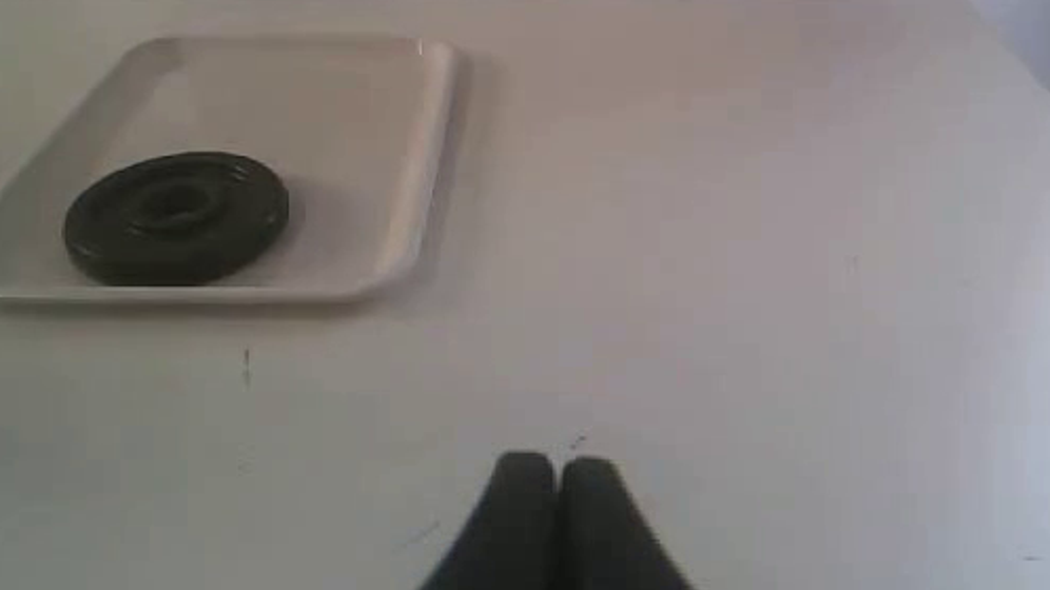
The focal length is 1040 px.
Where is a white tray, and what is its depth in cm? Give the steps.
Location: (344, 116)
Edge pixels: (22, 169), (435, 169)
Apparent size = 435 - 22 = 413 px
True size ~ 19.8 cm
Distance = focal length * true size / apparent size = 1040 * 19.8 / 413 = 49.9 cm
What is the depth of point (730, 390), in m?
0.368
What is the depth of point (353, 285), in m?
0.424
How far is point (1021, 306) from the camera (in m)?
0.405
